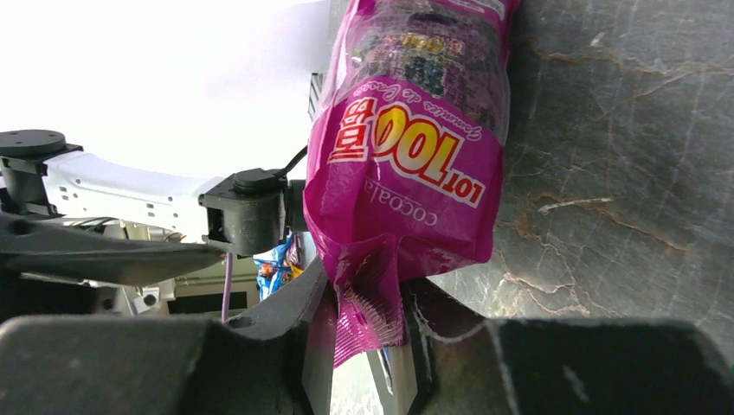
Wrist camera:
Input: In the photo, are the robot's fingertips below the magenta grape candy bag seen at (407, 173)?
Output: yes
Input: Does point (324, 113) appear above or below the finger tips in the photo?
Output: above
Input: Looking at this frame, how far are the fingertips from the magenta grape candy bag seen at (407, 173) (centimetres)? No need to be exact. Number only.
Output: 6
